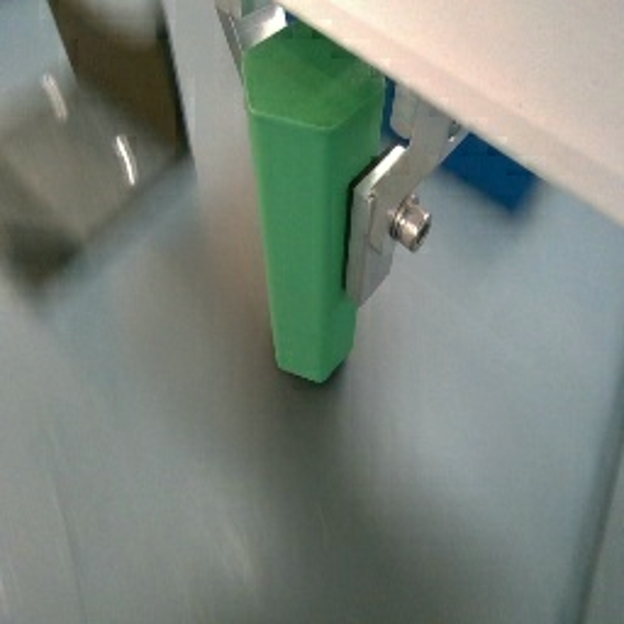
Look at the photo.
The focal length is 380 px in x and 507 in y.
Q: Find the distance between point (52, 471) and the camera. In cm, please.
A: 16
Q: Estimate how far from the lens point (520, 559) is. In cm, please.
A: 15
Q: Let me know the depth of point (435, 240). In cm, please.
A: 22
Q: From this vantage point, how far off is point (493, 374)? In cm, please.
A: 18
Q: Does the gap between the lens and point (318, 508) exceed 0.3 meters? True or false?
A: False.
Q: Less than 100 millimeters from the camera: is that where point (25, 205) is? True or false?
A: False.
